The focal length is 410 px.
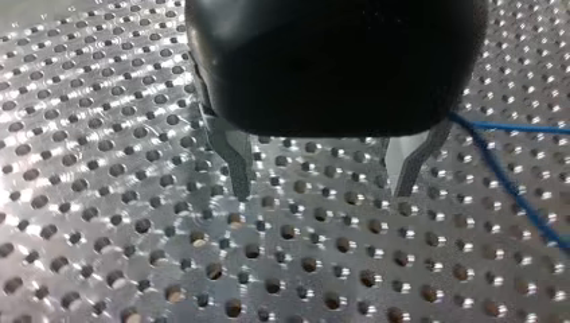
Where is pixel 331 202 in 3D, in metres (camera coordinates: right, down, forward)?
(0.022, 0.015, 0.215)

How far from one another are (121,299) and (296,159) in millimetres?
112

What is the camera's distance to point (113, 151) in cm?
23.0

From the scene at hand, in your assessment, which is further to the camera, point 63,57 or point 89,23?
point 89,23

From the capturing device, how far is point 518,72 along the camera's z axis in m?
0.279

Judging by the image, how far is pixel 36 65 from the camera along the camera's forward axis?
0.269 metres

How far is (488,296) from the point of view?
189mm

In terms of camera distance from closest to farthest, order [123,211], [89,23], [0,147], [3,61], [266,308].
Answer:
[266,308]
[123,211]
[0,147]
[3,61]
[89,23]

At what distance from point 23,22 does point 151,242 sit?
214 millimetres

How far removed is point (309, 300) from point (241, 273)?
0.112 ft

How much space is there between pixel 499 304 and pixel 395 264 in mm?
48

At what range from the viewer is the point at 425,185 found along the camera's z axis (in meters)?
0.224

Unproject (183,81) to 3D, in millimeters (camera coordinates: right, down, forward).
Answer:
(-69, -60, 265)

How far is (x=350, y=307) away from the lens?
0.603 feet

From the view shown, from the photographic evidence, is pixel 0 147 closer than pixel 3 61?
Yes

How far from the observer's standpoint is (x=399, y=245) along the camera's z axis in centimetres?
20.2

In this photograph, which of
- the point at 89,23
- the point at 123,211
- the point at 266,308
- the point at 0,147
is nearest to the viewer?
the point at 266,308

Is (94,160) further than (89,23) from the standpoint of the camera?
No

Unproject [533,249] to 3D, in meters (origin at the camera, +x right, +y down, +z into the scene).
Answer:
(0.121, 0.037, 0.203)

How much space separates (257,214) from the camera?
0.210 meters

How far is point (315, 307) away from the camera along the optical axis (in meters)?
0.183

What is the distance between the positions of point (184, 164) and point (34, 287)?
9.0 centimetres

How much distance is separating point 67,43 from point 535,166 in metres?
0.309
